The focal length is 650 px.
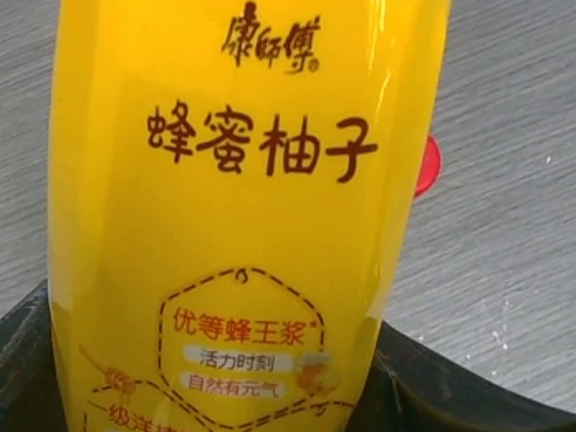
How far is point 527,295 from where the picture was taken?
27.7 cm

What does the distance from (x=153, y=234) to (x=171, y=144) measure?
0.45 inches

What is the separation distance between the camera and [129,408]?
0.285ft

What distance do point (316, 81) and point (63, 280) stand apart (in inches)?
1.69

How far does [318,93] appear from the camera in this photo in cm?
7.4

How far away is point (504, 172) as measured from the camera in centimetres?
28.3

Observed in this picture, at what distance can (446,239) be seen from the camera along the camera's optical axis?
0.910ft

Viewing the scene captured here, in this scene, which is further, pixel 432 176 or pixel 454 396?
pixel 432 176

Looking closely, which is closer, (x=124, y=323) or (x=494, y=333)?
(x=124, y=323)

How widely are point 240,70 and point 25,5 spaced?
0.795 feet

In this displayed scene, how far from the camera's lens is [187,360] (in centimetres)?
8.2

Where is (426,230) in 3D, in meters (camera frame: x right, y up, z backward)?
(0.056, -0.006, -0.277)

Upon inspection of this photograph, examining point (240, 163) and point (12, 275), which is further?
point (12, 275)

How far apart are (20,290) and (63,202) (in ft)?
0.651

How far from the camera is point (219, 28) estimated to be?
71 mm

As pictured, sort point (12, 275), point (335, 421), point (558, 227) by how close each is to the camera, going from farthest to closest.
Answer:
point (558, 227), point (12, 275), point (335, 421)

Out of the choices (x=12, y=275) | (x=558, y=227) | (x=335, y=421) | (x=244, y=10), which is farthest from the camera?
(x=558, y=227)

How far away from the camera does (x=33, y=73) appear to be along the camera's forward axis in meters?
0.271

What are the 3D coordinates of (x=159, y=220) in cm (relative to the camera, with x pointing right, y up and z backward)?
(-1.5, -0.1, -7.7)

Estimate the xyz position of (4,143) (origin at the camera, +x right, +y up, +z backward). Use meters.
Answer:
(-0.121, 0.031, -0.266)

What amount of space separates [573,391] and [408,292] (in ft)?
0.251

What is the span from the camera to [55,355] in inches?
3.72
